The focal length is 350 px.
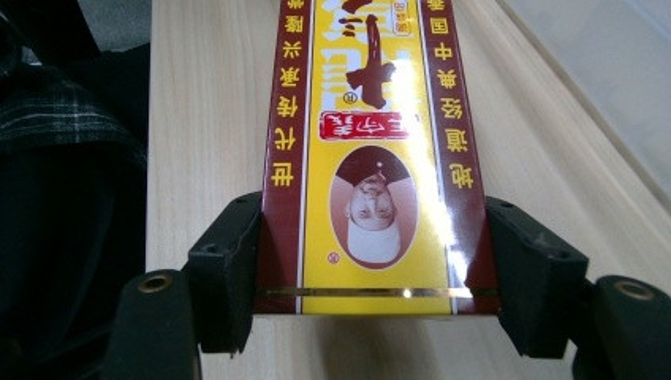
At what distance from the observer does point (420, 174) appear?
0.288 feet

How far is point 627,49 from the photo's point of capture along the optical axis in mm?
185

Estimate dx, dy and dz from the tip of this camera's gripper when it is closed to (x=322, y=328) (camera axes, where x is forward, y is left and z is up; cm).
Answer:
(1.7, 1.4, -4.6)

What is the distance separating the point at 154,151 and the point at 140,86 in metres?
0.140

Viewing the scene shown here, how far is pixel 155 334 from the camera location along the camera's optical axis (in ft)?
0.169

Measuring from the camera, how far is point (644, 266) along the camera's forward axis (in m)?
0.137

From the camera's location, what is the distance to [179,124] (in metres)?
0.175

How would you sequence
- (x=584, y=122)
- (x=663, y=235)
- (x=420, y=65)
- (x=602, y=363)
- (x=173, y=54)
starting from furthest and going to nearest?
(x=173, y=54) > (x=584, y=122) > (x=663, y=235) > (x=420, y=65) > (x=602, y=363)

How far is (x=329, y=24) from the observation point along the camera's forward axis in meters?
0.110

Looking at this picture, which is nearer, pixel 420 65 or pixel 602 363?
pixel 602 363

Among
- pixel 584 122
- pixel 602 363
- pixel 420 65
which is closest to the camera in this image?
pixel 602 363

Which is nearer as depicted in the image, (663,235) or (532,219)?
(532,219)

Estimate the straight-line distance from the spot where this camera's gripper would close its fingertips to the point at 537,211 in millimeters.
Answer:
87

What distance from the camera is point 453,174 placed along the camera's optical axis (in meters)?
0.088

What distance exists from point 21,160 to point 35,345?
10.5 cm

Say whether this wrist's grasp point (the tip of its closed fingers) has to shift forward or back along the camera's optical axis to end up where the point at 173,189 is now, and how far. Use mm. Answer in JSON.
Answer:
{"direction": "forward", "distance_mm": 46}

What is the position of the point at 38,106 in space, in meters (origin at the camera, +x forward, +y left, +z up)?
(0.210, 0.182, 0.051)

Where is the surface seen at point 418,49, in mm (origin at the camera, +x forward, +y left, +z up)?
(104, -25, 42)

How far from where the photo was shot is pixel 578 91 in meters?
0.174

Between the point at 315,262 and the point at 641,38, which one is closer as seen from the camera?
the point at 315,262

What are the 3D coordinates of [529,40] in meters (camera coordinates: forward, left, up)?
(0.196, -0.111, 0.086)

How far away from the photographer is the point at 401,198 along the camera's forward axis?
0.086 m

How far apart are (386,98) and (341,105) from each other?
0.043 ft

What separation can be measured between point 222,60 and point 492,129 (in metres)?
0.151

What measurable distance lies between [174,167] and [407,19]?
0.397 feet

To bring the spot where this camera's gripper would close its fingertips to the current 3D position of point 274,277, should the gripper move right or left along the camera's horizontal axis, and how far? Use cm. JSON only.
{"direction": "left", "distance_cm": 2.3}

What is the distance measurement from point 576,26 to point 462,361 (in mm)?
195
